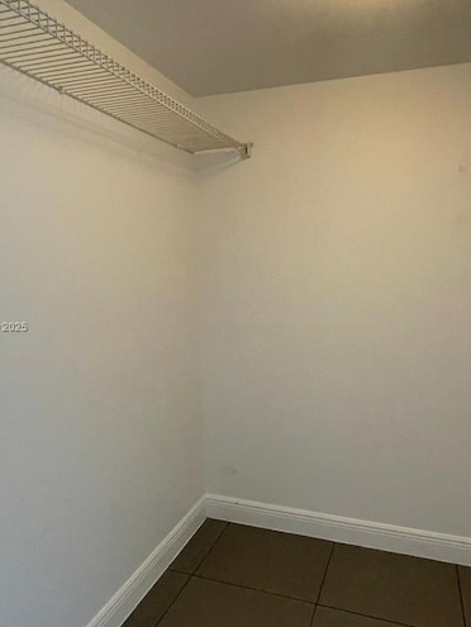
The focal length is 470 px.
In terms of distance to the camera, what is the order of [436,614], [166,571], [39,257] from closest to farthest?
[39,257] < [436,614] < [166,571]

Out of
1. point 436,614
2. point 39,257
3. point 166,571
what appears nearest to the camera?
point 39,257

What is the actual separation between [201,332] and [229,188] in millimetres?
777

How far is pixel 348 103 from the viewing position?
2142mm

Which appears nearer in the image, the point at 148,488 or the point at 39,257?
the point at 39,257

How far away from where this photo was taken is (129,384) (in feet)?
6.52

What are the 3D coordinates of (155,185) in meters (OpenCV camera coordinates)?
(-0.35, -0.56, 2.14)

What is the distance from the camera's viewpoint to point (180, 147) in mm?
2321

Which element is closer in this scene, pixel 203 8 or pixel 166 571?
pixel 203 8

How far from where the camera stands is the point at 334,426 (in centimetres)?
237

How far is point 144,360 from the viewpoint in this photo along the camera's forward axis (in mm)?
2098

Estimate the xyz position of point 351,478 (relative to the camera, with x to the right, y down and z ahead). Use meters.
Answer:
(0.60, 0.85, 2.37)

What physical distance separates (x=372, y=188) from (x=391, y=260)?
0.34 meters

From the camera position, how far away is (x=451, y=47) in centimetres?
181

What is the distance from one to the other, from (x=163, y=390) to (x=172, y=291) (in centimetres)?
48

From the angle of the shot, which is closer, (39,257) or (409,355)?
(39,257)

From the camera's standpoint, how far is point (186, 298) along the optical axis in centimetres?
246

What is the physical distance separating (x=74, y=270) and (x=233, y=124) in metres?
1.18

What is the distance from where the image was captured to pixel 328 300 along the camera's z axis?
2.30 metres

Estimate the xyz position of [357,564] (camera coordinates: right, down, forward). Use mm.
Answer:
(604, 1231, 2234)

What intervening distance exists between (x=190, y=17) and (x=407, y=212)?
1.17 meters

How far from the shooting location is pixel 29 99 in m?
1.49

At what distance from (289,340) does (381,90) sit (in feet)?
4.04
